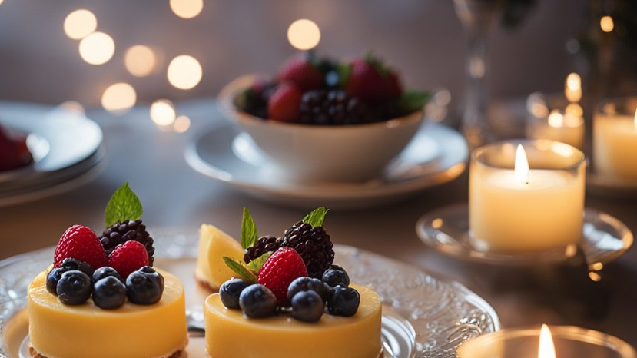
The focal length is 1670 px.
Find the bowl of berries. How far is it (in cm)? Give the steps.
Pixel: (325, 116)
Edges: (219, 107), (420, 121)
Size in pixels = √((420 - 219)² + (121 - 107)²) = 201 px
Actual size ≈ 13.0 cm
Distance = focal length · actual size / size in pixels = 1670 · 13.0 / 201 = 108.0 cm
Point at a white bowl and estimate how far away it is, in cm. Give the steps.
Pixel: (320, 142)
Edges: (220, 108), (395, 155)
Size in pixels = √((395 - 220)² + (155 - 108)²) = 181 px
Actual size ≈ 11.6 cm
Distance = focal length · actual size / size in pixels = 1670 · 11.6 / 181 = 107.0 cm
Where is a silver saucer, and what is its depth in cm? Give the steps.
Pixel: (462, 246)
Edges: (416, 235), (632, 245)
Size in pixels = √((632 - 416)² + (245 - 235)²) = 216 px
Actual size ≈ 12.7 cm
Distance = focal length · actual size / size in pixels = 1670 · 12.7 / 216 = 98.2 cm
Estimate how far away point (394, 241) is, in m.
1.029
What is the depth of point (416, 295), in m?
0.914
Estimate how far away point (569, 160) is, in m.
0.984
